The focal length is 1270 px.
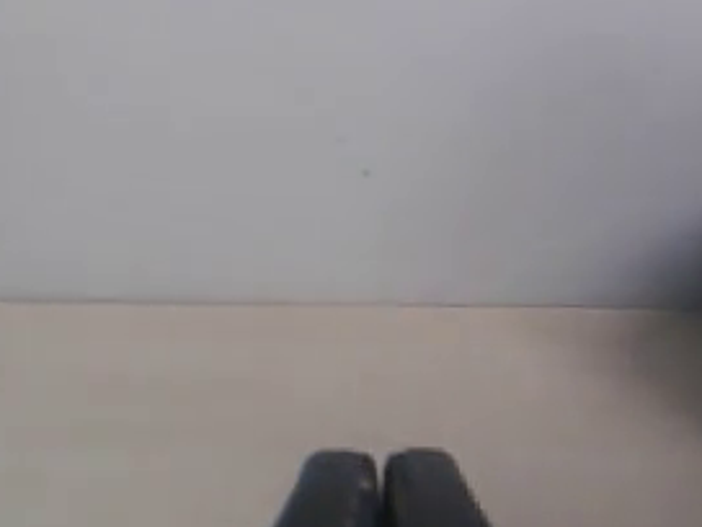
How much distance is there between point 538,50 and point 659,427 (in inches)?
7.97

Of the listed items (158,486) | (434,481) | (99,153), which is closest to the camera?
(434,481)

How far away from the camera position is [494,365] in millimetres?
660

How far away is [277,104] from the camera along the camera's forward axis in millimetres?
666

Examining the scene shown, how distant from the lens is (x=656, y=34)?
2.176 feet

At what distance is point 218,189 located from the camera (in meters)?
0.685

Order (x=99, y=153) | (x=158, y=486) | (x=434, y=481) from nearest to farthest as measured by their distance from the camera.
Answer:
(x=434, y=481) → (x=158, y=486) → (x=99, y=153)

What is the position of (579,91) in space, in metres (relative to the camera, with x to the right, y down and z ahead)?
(0.122, -0.092, 0.674)

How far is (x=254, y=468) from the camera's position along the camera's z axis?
0.559 metres

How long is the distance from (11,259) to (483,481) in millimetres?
293

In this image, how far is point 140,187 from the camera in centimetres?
68.1

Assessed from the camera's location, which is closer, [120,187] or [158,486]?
[158,486]

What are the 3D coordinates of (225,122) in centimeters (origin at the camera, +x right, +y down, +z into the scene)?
(-6.6, -7.4, 66.8)

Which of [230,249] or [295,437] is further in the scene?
[230,249]

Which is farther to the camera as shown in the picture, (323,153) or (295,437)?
(323,153)

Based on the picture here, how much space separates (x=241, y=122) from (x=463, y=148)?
4.74 inches

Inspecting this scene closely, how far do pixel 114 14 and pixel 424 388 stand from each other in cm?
24.4

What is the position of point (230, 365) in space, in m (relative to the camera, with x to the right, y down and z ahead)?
(-0.060, 0.051, 0.643)

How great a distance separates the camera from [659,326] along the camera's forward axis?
71.4cm

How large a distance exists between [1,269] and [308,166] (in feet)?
0.578

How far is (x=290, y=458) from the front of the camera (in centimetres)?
56.7

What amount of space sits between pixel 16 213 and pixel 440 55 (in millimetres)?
240

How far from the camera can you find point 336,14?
646 mm
